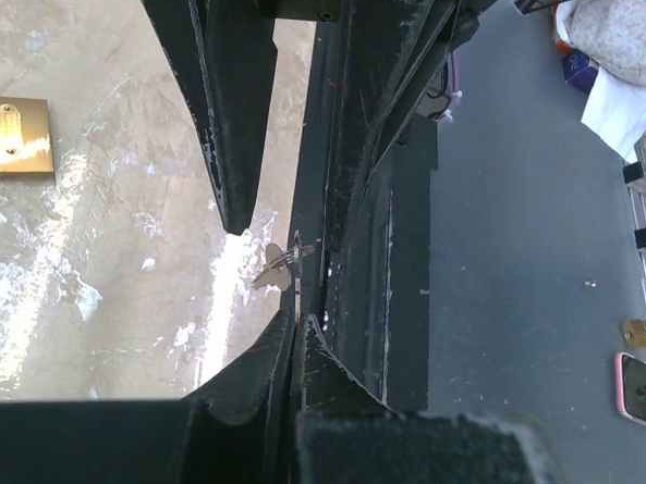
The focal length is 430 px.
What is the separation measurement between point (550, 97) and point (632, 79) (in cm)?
14.2

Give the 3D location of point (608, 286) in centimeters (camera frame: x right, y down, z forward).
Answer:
(39.0, 6.1, 57.7)

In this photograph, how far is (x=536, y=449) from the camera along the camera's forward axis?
0.032m

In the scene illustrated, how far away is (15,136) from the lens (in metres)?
0.285

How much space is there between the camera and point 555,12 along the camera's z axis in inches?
26.77

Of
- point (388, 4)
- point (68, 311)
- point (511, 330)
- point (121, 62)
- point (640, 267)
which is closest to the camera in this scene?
point (388, 4)

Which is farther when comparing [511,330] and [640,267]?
[640,267]

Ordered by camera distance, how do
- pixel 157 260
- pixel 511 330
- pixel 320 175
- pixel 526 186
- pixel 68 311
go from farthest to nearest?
pixel 526 186, pixel 511 330, pixel 320 175, pixel 157 260, pixel 68 311

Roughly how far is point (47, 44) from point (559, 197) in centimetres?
60.2

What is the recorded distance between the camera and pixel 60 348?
0.274m

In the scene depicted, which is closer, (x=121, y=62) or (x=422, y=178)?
(x=121, y=62)

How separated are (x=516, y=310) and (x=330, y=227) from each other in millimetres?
419

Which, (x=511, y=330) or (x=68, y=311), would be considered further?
(x=511, y=330)

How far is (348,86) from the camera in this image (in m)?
0.101

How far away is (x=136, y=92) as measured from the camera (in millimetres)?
350

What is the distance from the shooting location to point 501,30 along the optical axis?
2.082 ft

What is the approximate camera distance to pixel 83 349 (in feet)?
0.916

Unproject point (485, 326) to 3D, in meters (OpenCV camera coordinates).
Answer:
(0.171, 0.090, 0.447)

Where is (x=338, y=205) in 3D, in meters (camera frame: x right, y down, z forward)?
(0.004, -0.010, 0.121)

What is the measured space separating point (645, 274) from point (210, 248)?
0.644 metres

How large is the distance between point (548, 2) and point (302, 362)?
80.1 centimetres

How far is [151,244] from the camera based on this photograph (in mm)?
320

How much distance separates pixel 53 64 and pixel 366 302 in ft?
1.051
